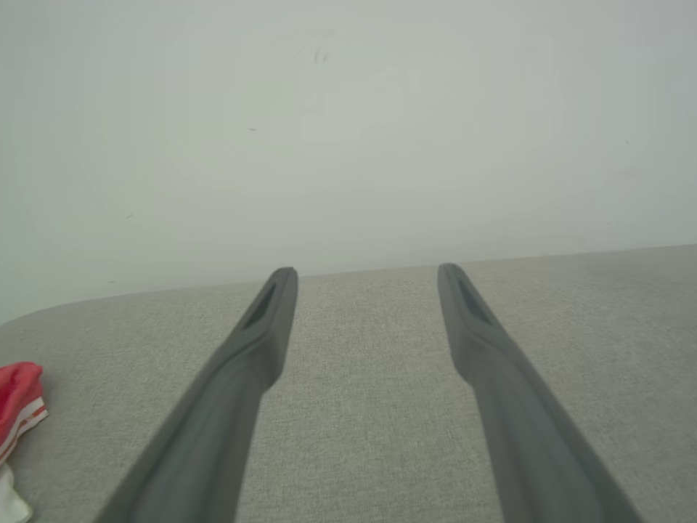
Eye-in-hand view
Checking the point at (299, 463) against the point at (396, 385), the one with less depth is the point at (299, 463).
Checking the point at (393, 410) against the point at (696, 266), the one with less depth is the point at (393, 410).
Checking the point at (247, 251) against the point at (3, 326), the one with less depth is the point at (3, 326).
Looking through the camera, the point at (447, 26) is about 476 mm away.
